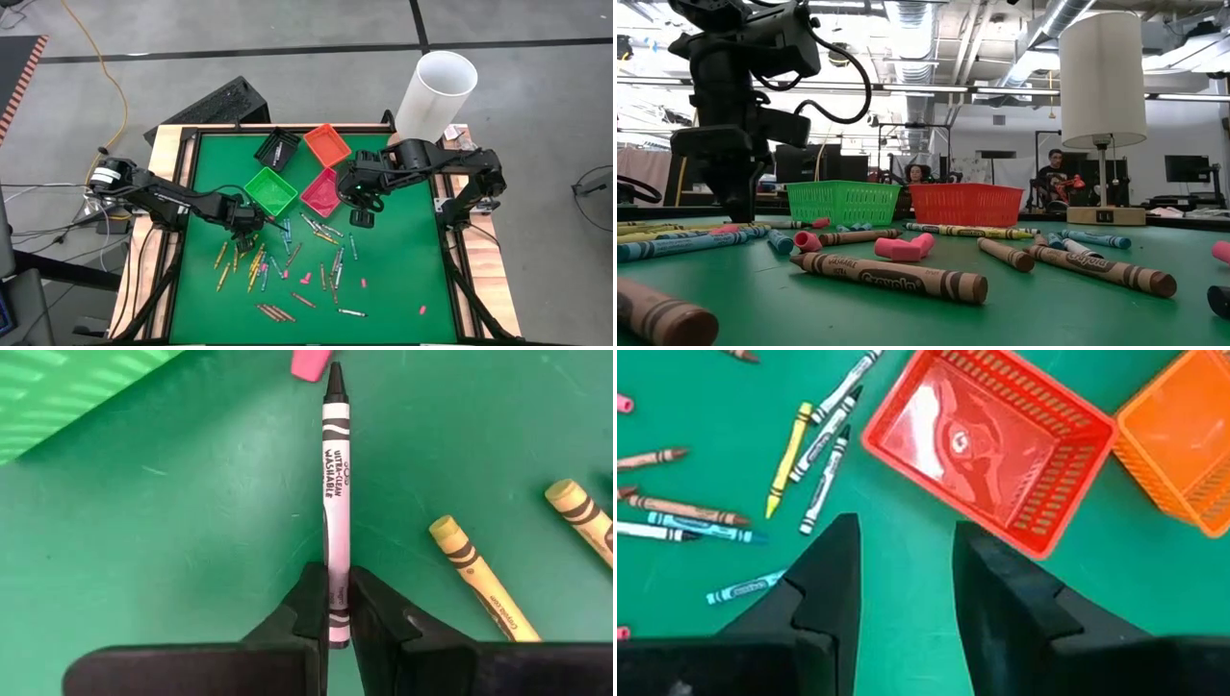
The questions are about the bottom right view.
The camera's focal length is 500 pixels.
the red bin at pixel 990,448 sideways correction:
Right: 9.0cm.
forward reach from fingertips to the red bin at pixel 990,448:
27.6cm.
